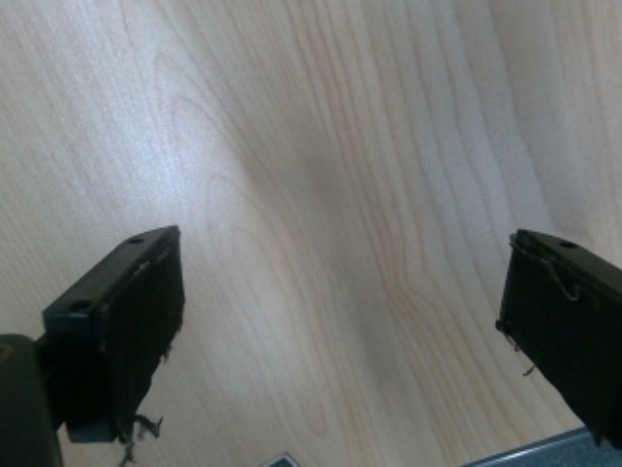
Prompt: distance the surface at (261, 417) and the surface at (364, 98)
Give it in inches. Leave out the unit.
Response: 5.5

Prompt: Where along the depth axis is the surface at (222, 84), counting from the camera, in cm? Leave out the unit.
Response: 14.6

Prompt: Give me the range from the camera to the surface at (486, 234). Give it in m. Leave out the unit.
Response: 0.169

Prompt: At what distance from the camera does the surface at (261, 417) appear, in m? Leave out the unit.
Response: 0.187

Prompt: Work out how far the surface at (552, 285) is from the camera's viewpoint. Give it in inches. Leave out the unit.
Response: 3.4

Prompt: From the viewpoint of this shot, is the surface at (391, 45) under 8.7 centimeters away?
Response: Nope.

